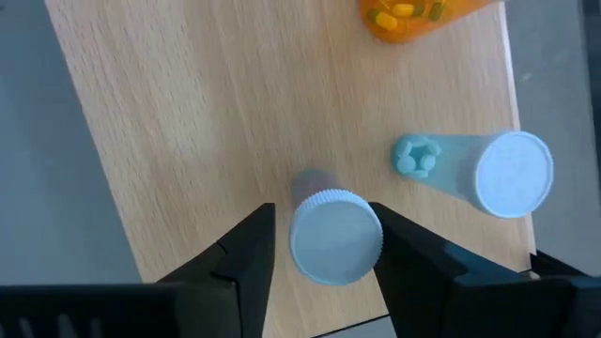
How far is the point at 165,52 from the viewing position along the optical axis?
12.9 centimetres

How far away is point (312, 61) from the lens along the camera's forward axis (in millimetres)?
137

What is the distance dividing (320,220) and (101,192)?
0.509 feet

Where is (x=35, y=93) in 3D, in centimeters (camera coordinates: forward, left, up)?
(16.5, 14.4, 4.1)

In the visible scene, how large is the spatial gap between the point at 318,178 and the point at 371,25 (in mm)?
73

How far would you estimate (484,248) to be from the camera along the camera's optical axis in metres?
0.162

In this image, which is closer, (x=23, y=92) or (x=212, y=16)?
(x=212, y=16)

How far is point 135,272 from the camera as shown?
18.5 cm

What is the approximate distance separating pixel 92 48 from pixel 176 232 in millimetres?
86

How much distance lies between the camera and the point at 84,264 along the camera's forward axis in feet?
0.590

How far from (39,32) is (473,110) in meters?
0.230

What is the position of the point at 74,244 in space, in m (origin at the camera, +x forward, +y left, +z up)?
(0.178, 0.132, -0.045)

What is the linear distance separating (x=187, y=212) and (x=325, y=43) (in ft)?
0.327

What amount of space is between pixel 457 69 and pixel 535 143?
7.3 cm

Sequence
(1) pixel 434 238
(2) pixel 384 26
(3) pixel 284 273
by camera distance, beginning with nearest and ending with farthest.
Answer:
(1) pixel 434 238 → (2) pixel 384 26 → (3) pixel 284 273

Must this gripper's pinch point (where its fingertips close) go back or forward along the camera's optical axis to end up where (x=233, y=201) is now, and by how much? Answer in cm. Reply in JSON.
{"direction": "forward", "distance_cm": 3.2}

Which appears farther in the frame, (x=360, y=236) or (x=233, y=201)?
(x=233, y=201)

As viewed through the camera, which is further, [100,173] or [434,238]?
[100,173]

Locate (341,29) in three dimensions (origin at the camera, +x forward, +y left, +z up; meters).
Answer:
(0.137, -0.019, 0.063)

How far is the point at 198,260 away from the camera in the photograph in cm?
6.5

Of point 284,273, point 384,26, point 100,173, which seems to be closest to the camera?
point 384,26

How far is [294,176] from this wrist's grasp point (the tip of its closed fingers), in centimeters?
4.0

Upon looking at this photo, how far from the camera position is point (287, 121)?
140mm

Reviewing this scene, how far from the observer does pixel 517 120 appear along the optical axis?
0.156m

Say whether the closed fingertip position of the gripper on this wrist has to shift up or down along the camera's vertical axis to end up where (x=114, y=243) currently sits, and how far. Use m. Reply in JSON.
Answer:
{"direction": "down", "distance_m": 0.026}

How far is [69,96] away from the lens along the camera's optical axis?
0.167 metres

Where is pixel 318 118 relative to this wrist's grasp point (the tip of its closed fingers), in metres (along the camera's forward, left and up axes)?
(0.032, 0.001, 0.042)
